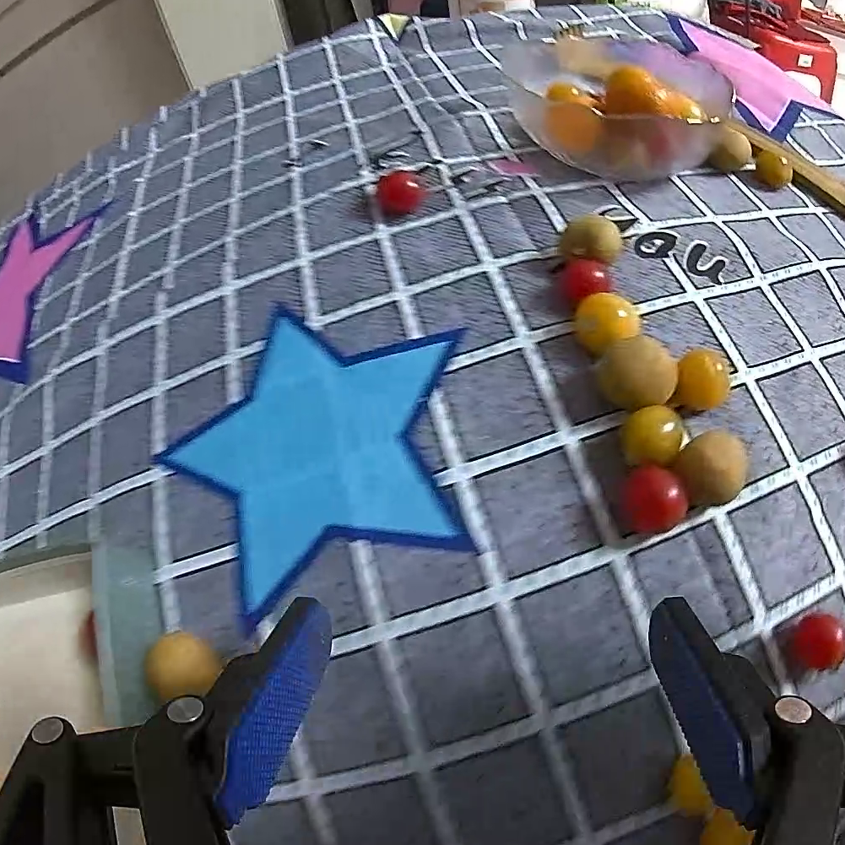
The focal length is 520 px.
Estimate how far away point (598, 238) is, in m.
0.190
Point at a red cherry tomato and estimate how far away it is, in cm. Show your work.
Pixel: (654, 501)
Opposite edges: (654, 465), (654, 533)
Span in pixels = 533 - 465 = 68 px
True span ≈ 2.1 cm
Depth = focal length × true span / span in pixels = 520 × 2.1 / 68 = 16.1 cm
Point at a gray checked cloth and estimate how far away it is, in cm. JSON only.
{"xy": [467, 817], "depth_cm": 13.1}
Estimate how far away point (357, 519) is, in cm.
17.1
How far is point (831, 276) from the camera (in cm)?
20.4
